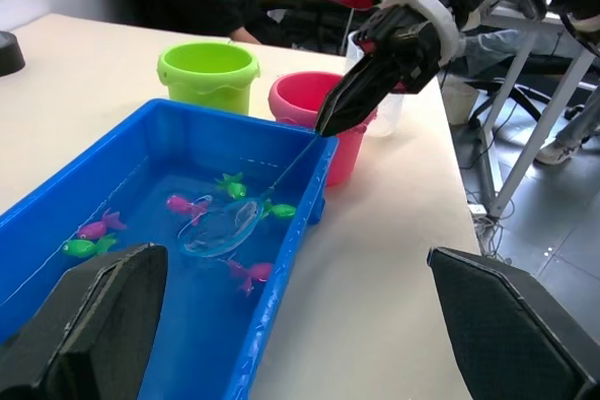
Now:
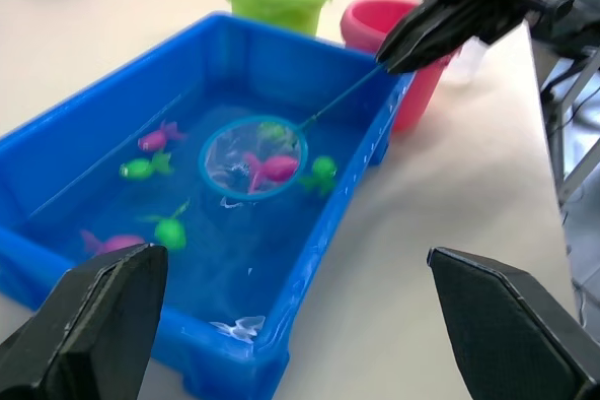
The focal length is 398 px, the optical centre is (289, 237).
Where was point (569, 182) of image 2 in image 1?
[500, 198]
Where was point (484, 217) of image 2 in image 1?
[417, 259]
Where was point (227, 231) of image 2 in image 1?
[183, 308]
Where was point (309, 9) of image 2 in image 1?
[240, 87]
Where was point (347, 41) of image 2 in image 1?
[275, 116]
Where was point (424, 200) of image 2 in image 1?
[361, 250]
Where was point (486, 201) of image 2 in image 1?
[417, 243]
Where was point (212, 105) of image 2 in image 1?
[157, 182]
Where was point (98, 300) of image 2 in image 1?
on the gripper
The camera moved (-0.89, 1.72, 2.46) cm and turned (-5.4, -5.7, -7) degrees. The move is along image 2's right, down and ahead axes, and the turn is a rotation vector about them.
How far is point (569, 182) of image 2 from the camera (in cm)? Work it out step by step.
Same point in image 1: (500, 198)
Lens distortion: small
Without the rotation = (500, 198) rotated by (5.4, 5.7, 7) degrees = (562, 187)
Parallax in x = 562 - 569 = -7 px, too small to triangulate
Depth ≈ 125.8 cm
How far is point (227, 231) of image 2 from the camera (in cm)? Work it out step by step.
Same point in image 1: (183, 308)
Lens distortion: small
Without the rotation = (183, 308) rotated by (5.4, 5.7, 7) degrees = (220, 258)
Parallax in y = 258 - 231 = 27 px
Pixels from centre = 258 - 237 = 21 px
Depth = (focal length · move down - pixels from centre · move ahead) / parallax = (398 · 1.72 - 21 · 2.46) / 27 = (684.56 - 51.66) / 27 = 632.9 / 27 = 23.4 cm
